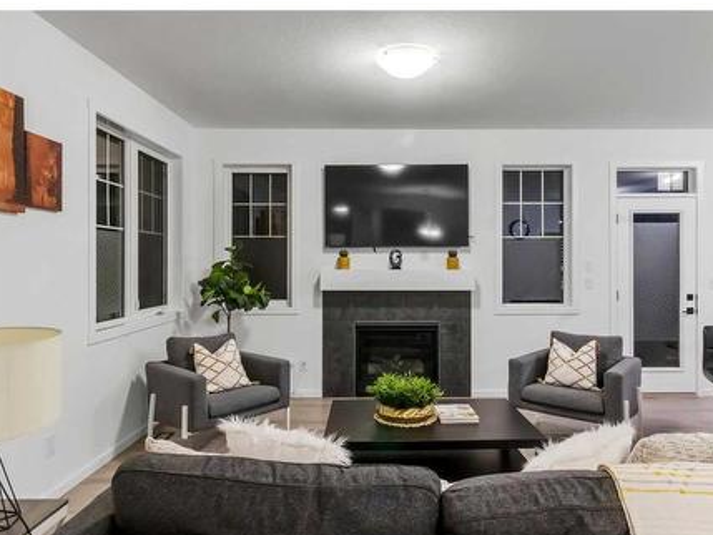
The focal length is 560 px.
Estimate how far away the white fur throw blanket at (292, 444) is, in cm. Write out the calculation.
Edge pixels: (223, 435), (349, 450)
Real size: about 36.9 cm
Apparent size = sqrt((349 - 223)^2 + (450 - 435)^2) = 127 px
Distance = focal length * real size / apparent size = 560 * 36.9 / 127 = 162.7 cm
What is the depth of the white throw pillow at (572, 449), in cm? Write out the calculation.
Edge pixels: (523, 467), (634, 437)
Real size: about 33.5 cm
Apparent size = sqrt((634 - 523)^2 + (467 - 437)^2) = 115 px
Distance = focal length * real size / apparent size = 560 * 33.5 / 115 = 163.1 cm
